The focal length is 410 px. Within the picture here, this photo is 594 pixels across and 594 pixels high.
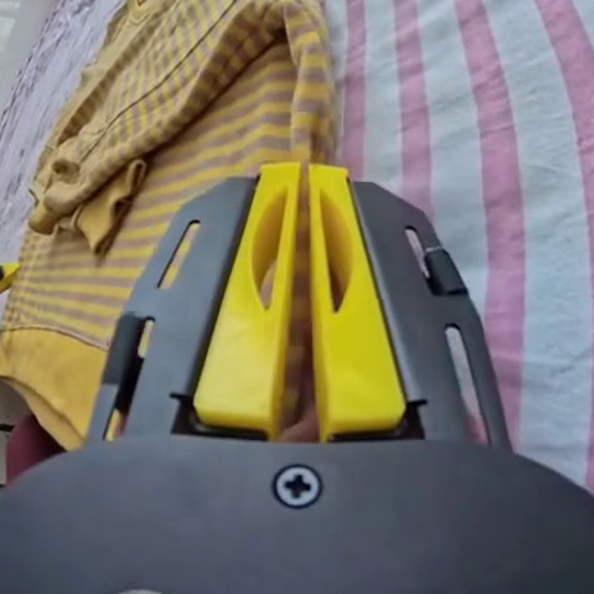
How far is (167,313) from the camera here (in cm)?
7.9

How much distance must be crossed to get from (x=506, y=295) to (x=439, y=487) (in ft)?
0.346

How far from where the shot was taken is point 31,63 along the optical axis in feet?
5.115

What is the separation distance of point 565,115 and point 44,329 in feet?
1.842

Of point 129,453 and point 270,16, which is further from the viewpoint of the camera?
point 270,16

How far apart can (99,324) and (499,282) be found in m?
0.341

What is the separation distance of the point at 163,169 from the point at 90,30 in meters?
0.949

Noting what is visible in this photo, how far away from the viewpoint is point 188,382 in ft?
0.230

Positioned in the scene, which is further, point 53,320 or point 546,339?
point 53,320

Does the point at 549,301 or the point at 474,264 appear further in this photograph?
the point at 474,264

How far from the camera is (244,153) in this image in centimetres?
26.2

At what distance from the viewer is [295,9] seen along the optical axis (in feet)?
0.665

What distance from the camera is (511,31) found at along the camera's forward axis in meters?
0.141

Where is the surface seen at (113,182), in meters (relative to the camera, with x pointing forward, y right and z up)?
(0.398, -0.195, 0.111)

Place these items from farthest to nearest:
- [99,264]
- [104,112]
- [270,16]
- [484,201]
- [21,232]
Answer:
[21,232]
[104,112]
[99,264]
[270,16]
[484,201]

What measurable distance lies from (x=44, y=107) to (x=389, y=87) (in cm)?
124.0

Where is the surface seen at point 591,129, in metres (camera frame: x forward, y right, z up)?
(0.117, 0.108, 0.053)

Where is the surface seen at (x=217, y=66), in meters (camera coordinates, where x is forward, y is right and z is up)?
(0.283, -0.064, 0.177)

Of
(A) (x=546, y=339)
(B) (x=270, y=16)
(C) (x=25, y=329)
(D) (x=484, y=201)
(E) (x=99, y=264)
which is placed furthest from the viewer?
(C) (x=25, y=329)

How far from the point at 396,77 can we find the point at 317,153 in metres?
0.061

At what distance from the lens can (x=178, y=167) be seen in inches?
13.16

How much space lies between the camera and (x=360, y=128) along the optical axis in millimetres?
203

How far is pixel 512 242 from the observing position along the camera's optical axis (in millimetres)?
140
